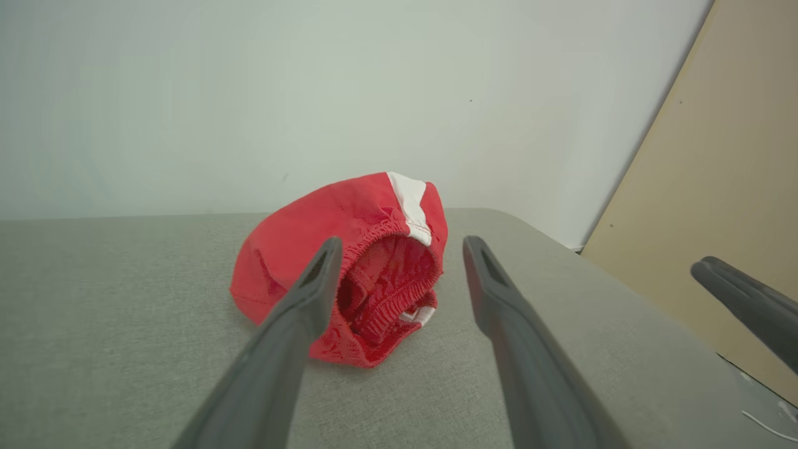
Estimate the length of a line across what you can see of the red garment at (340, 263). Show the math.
True size ≈ 14.9 cm
Edges: (242, 247), (436, 280)
Size in the image = √((436 − 242)² + (280 − 247)²) = 197 px
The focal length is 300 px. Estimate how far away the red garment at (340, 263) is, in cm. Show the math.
Depth = focal length × true size / size in the image = 300 × 14.9 / 197 = 22.7 cm
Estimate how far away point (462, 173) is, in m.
0.799
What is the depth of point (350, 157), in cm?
62.1
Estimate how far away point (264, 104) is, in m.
0.497
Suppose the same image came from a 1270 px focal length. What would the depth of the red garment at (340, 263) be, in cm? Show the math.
Depth = focal length × true size / size in the image = 1270 × 14.9 / 197 = 96.1 cm
